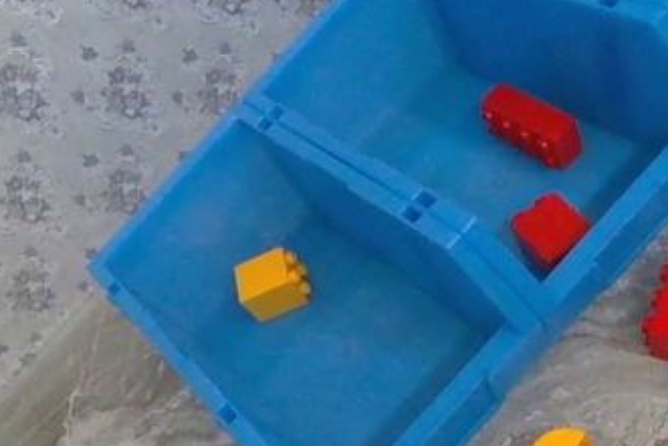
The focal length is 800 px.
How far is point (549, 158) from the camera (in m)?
0.50
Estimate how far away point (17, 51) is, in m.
0.56
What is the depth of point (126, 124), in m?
0.64
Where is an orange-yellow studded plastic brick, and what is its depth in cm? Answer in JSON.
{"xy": [275, 287], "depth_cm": 54.1}
